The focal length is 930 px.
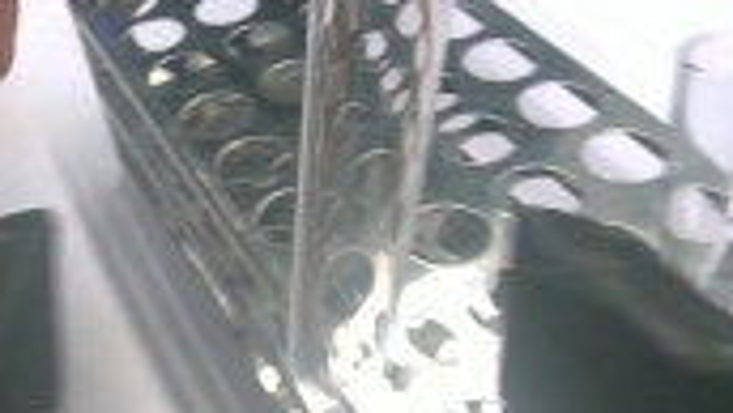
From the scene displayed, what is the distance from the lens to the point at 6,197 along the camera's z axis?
0.332 meters

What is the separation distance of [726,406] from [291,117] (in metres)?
0.169

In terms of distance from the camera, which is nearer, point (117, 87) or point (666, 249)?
point (666, 249)

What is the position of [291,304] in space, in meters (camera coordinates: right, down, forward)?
(-0.016, 0.020, 0.188)

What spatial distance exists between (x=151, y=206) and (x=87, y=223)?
0.081 ft

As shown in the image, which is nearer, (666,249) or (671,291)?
(671,291)

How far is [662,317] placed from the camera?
0.273ft

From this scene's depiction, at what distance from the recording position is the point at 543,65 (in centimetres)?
24.7

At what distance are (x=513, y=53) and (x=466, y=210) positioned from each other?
61 mm

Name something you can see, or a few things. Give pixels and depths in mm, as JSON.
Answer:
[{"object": "shiny metal perforated tube rack", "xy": [424, 334], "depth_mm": 182}]

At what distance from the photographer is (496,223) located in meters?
0.204

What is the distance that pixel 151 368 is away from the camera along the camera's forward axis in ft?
0.885

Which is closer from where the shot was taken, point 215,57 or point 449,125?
point 449,125

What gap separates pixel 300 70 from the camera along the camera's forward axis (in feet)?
0.825

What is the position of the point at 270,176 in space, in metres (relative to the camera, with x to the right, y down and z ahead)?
(-0.023, -0.007, 0.220)

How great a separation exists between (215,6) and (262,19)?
0.017m

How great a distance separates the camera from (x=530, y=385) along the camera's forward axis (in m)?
0.099

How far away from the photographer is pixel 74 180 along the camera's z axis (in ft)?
1.104
